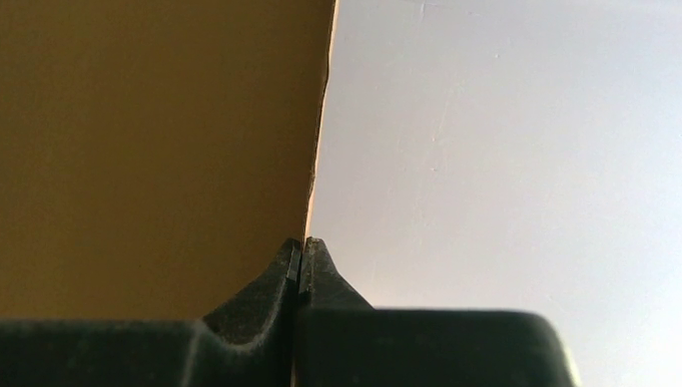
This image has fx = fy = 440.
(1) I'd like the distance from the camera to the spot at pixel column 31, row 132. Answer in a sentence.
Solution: I'd estimate 19.8 cm.
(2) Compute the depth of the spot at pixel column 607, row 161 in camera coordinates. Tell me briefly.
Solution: About 55.9 cm.
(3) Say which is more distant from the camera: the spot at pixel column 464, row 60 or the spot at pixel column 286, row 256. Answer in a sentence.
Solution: I'd go with the spot at pixel column 464, row 60.
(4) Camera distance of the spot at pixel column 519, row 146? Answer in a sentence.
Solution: It's 56.7 cm away.
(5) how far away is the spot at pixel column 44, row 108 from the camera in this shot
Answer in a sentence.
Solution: The spot at pixel column 44, row 108 sits about 19.8 cm away.
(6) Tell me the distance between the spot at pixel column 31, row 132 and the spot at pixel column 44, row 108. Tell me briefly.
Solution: Around 1.3 cm, point to point.
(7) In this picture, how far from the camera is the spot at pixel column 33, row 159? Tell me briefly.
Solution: Roughly 19.9 cm.
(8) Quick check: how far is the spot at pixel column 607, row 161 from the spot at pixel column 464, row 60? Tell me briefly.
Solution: ~22.2 cm
